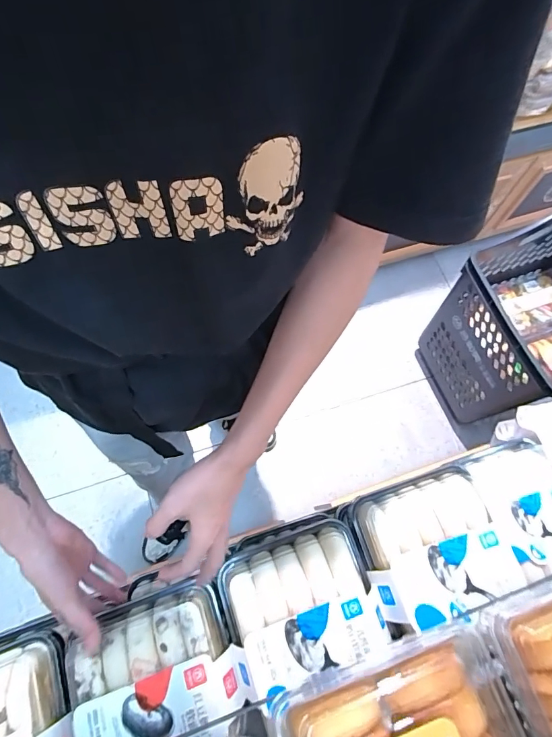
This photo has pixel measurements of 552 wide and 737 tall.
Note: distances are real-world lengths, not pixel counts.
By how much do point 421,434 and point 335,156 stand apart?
118.0 cm

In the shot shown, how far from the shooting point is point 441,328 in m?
1.148

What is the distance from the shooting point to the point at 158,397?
1.235ft

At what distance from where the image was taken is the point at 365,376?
1.422m

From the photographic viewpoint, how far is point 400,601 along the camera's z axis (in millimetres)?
414

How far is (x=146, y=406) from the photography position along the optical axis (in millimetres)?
386

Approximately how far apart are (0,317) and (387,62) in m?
0.270

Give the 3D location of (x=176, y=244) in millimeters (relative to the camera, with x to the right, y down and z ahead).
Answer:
(-58, -72, 234)

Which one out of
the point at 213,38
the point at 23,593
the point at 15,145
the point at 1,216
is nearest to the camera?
the point at 213,38

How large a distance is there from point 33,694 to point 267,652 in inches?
8.84

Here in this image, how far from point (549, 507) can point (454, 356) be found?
0.662 meters

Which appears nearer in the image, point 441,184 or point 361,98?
point 361,98

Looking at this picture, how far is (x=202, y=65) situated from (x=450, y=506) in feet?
1.538

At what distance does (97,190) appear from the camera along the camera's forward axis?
206 millimetres

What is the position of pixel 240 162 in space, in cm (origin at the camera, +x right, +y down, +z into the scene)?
(-1.8, -10.2, 20.1)

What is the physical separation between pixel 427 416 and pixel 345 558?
3.115 feet

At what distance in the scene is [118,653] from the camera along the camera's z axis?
0.400 metres

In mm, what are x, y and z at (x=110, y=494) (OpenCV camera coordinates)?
(-480, 365, 1173)

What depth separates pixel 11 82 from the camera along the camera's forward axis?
0.162 m

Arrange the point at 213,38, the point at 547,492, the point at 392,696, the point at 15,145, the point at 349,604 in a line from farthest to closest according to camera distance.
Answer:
the point at 547,492, the point at 349,604, the point at 392,696, the point at 15,145, the point at 213,38

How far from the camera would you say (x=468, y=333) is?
103.4cm

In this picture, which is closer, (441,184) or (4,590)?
(441,184)

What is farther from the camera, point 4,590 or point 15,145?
point 4,590
